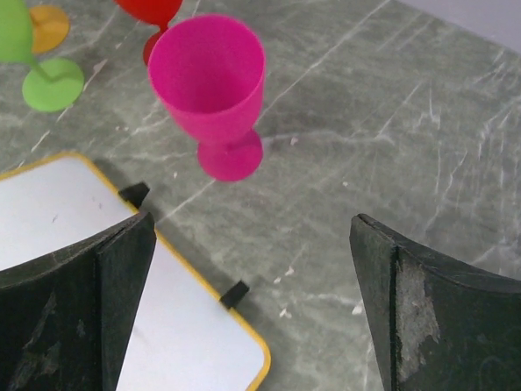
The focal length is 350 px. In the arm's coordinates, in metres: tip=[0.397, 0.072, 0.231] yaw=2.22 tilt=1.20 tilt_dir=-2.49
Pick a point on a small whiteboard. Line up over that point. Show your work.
Small whiteboard: at (189, 344)
Going straight down, the gripper lands at: (262, 260)
Gap right in the image ≈ -0.060 m
Gap up in the image ≈ -0.075 m
Image right, in the arm's axes = (cos(yaw), sin(yaw)) = (cos(2.22), sin(2.22)) = (-0.605, 0.797)
Image up, in the arm's axes = (-sin(yaw), cos(yaw)) = (-0.797, -0.605)
Move = gap right × image right + gap up × image up = -0.060 × (-0.605, 0.797) + (-0.075) × (-0.797, -0.605) = (0.096, -0.002) m
New position = tip + move = (0.397, 0.072) + (0.096, -0.002) = (0.493, 0.070) m
Distance to move = √(0.096² + (-0.002)²) = 0.096 m
Lined up to begin with (within 0.02 m)? 0.096 ≥ 0.02, so no
